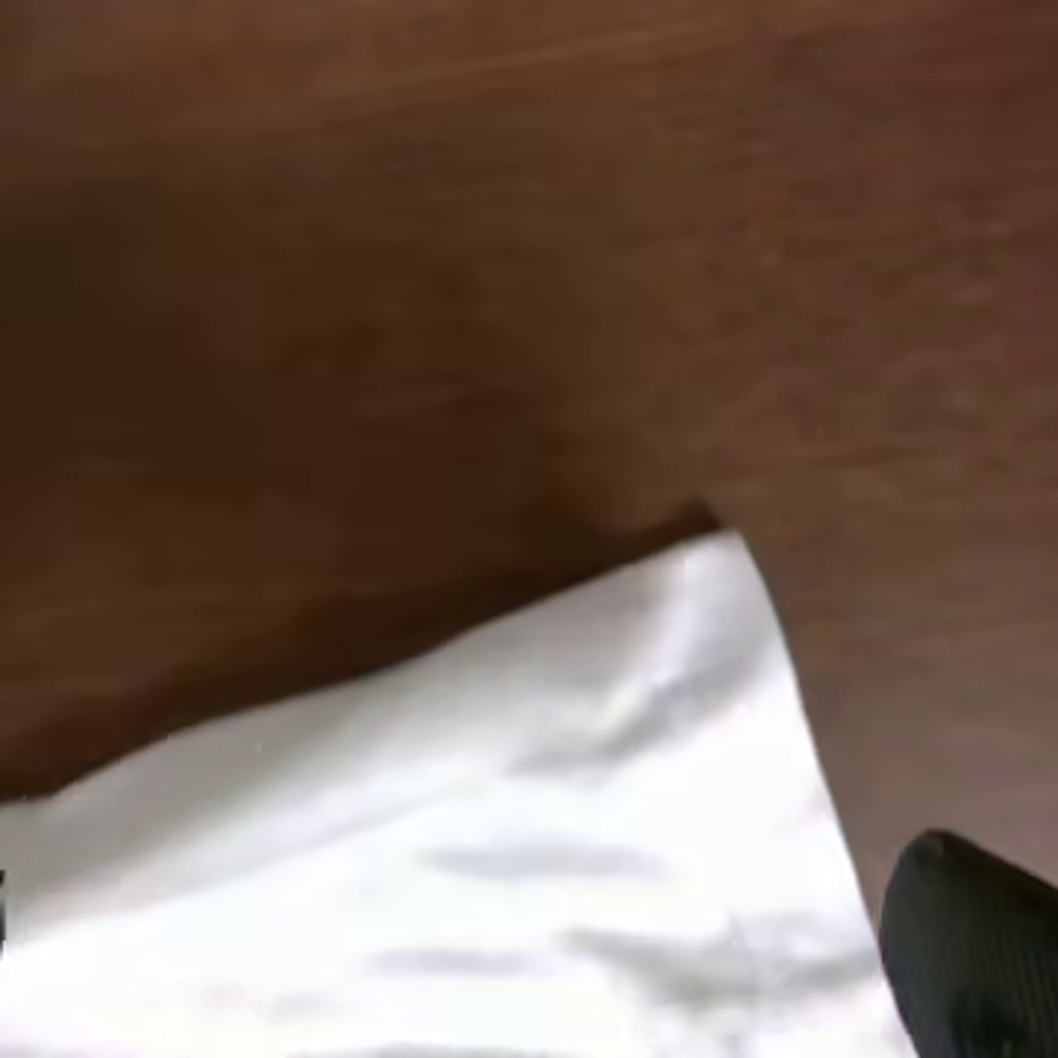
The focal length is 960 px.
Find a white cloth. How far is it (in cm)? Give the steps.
Location: (492, 856)
Endpoints: (60, 796), (827, 796)
Size in pixels = 827 − 60 = 767 px
Real size ≈ 12.1 cm
Distance = focal length × real size ÷ size in pixels = 960 × 12.1 ÷ 767 = 15.1 cm
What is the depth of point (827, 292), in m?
0.141
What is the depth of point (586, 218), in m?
0.145
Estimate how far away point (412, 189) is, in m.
0.148
